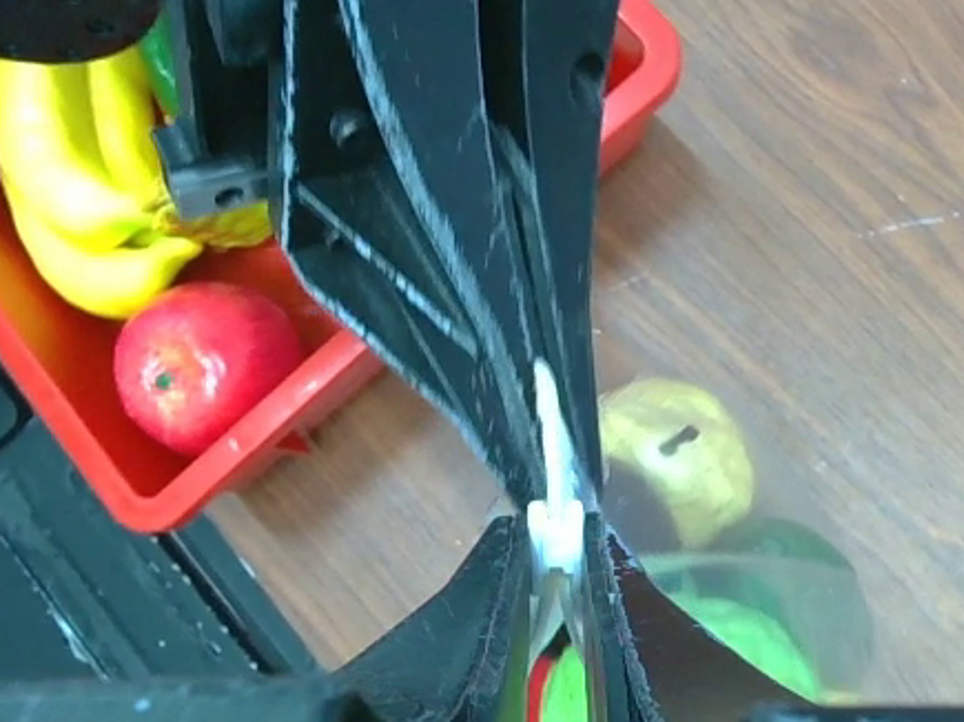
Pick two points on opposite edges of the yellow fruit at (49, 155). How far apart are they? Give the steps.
Actual size ~ 4.2 cm
Opposite edges: (3, 174), (95, 137)
Size in the image = sqrt((95 - 3)**2 + (174 - 137)**2) = 99 px
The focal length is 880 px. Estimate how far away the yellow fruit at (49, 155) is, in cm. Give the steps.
Distance from the camera = focal length * actual size / size in the image = 880 * 4.2 / 99 = 37.3 cm
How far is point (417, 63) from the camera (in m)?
0.124
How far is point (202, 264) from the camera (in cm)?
41.6
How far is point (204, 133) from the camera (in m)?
0.163
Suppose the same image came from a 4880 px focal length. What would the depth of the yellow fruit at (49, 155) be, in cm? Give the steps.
Distance from the camera = focal length * actual size / size in the image = 4880 * 4.2 / 99 = 207.0 cm
